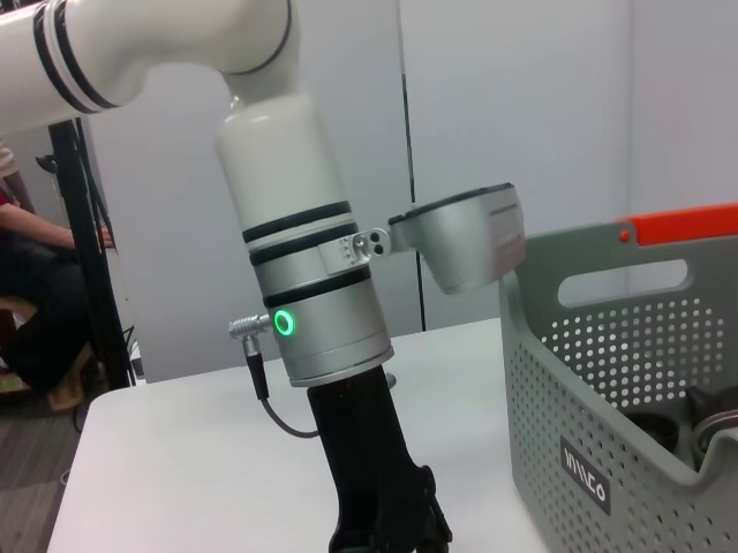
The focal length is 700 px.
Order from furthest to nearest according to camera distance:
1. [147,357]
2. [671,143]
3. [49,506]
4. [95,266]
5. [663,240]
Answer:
1. [49,506]
2. [95,266]
3. [147,357]
4. [671,143]
5. [663,240]

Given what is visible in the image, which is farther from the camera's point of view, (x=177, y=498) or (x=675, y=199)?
(x=675, y=199)

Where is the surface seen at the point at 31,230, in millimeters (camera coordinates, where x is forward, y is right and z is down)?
(2249, -1096, -162)

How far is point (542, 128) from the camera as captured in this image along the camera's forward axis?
0.887m

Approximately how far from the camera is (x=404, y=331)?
1001 mm

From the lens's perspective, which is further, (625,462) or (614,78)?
(614,78)

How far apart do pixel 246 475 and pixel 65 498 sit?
158mm

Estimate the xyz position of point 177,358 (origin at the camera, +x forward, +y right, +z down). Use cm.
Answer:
(92.8, -26.3, 10.2)

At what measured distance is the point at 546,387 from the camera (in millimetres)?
426

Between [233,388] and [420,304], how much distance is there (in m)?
0.322

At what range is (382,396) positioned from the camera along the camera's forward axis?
39.9 centimetres

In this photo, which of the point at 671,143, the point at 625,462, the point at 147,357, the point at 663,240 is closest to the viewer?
the point at 625,462

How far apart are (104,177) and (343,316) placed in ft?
1.875

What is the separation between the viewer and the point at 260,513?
56.1 centimetres

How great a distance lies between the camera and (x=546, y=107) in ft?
2.875

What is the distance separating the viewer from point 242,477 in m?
0.611

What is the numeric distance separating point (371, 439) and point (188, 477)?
29.1 cm

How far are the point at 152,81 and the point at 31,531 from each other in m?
1.466

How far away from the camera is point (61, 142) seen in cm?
116.7

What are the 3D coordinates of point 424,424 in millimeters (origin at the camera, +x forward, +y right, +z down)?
(659, 46, 135)

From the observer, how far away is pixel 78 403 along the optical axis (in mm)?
2437

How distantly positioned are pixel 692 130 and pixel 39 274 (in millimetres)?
2110

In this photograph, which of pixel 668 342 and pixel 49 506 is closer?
pixel 668 342
